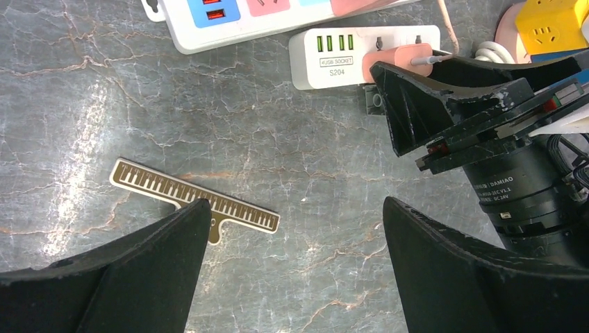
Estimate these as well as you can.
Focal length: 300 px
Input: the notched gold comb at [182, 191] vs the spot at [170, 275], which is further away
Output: the notched gold comb at [182, 191]
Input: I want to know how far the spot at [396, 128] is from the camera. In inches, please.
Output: 9.6 inches
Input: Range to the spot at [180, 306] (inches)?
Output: 4.4 inches
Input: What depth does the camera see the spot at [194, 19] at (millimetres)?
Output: 205 millimetres
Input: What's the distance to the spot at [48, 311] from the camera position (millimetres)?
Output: 54 millimetres
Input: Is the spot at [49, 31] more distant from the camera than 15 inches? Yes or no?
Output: no
